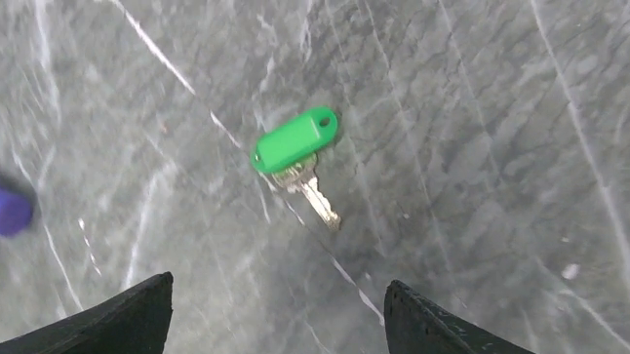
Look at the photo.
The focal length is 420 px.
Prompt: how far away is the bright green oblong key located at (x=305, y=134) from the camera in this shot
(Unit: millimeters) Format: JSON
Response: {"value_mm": 209}

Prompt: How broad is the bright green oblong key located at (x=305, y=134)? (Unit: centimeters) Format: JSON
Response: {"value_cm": 2}

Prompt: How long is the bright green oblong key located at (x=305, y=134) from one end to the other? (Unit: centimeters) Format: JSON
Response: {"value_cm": 5}

